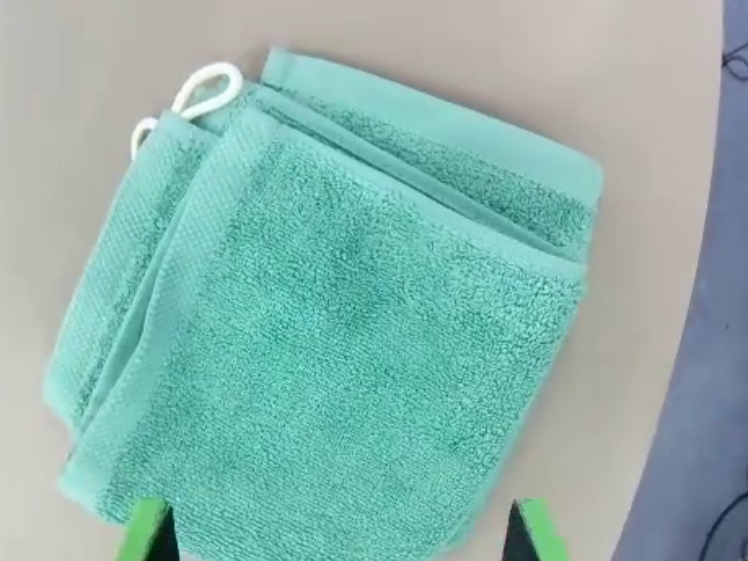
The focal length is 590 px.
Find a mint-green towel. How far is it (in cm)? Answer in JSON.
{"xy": [331, 287], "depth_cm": 23.9}
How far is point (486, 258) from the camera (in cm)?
23.0
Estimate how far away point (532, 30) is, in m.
0.231
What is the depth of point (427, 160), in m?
0.230
